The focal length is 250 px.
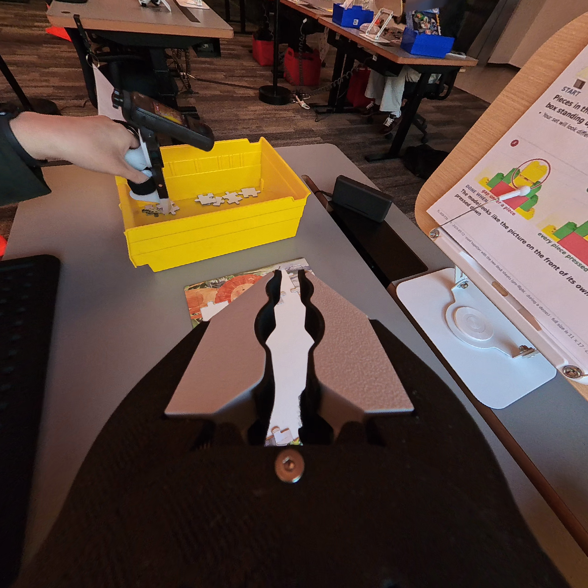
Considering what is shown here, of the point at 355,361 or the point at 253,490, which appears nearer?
the point at 253,490

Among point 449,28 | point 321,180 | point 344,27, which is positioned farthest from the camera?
point 344,27

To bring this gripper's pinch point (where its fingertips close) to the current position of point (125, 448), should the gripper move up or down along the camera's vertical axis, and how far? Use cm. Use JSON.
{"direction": "down", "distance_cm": 4.9}

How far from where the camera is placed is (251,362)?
7.8 cm

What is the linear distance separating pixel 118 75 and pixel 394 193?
76.35 inches

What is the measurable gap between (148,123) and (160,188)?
90mm

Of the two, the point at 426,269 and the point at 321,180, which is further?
the point at 321,180

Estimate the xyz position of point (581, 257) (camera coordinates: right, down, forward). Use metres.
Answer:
(0.264, -0.034, 0.227)

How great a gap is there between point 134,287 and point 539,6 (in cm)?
831.4

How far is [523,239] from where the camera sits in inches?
10.17

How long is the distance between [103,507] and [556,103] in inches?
16.29

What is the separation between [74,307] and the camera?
35.7 centimetres

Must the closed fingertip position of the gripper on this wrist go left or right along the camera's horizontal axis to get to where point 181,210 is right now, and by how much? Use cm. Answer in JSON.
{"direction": "left", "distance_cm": 22.7}

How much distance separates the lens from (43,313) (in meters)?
0.333

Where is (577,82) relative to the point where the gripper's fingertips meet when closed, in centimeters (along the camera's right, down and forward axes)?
(26.2, -18.1, 7.3)

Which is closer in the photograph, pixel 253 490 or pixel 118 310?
pixel 253 490

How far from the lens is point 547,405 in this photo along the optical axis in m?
0.344

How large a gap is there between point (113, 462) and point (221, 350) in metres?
0.037

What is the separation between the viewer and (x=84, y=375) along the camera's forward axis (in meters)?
0.306

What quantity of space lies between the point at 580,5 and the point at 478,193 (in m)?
7.727

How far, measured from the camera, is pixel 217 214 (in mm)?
363

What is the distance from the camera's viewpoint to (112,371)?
0.312 metres

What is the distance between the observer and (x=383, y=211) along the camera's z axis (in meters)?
0.522

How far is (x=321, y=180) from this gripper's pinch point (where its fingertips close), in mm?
555

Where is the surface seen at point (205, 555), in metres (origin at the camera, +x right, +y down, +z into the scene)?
(-0.014, 0.042, 0.040)

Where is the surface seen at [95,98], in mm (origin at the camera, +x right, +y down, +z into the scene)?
(-1122, -1103, 1391)

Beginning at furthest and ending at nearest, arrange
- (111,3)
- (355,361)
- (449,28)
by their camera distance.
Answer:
(449,28) → (111,3) → (355,361)
